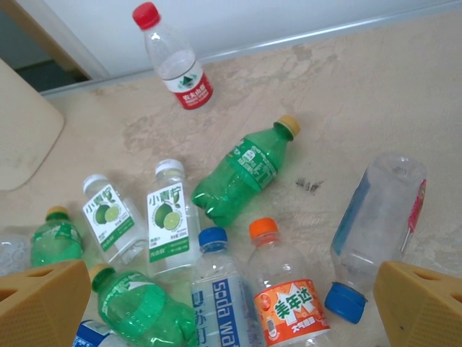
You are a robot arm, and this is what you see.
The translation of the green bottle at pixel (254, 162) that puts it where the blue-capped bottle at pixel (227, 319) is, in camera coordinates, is 3.0 centimetres to the left, 14.1 centimetres down and 7.4 centimetres back.
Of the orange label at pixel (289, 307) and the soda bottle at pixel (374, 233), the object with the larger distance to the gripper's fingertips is the soda bottle.
